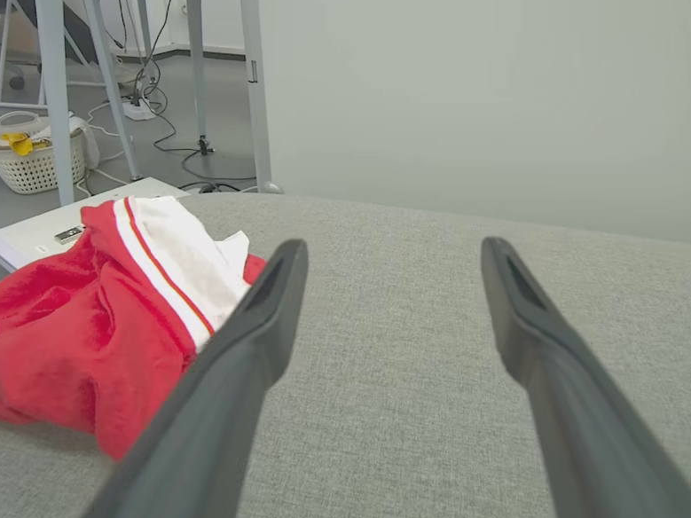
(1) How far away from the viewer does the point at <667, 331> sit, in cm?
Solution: 28.1 centimeters, roughly.
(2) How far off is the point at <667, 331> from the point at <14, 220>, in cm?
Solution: Close to 126.4 centimeters.
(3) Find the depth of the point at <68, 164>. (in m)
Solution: The depth is 0.944 meters.
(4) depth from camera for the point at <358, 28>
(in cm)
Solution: It's roughly 55.1 centimeters from the lens.
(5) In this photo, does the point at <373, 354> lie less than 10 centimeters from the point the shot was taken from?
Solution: No.
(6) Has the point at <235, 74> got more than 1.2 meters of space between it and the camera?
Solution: Yes.
